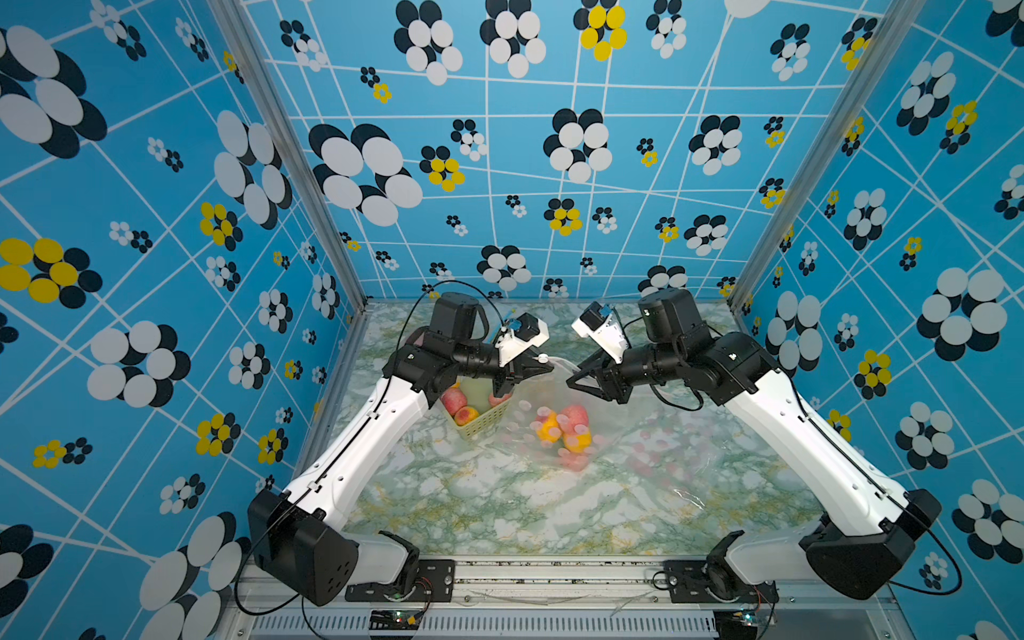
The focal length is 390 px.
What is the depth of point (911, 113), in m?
0.70
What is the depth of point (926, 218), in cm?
68.4
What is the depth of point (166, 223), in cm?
59.8
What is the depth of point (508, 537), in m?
0.80
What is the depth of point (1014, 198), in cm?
55.4
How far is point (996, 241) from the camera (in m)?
0.57
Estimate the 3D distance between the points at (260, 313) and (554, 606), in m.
0.82
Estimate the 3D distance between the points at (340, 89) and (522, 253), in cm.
56.7
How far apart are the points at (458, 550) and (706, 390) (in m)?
0.60
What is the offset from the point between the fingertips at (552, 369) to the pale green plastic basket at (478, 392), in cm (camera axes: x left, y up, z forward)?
16.4, -8.6, 32.4
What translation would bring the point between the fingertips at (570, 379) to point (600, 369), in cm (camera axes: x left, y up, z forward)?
-3.4, 2.4, -8.2
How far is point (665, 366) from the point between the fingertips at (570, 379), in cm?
16.9
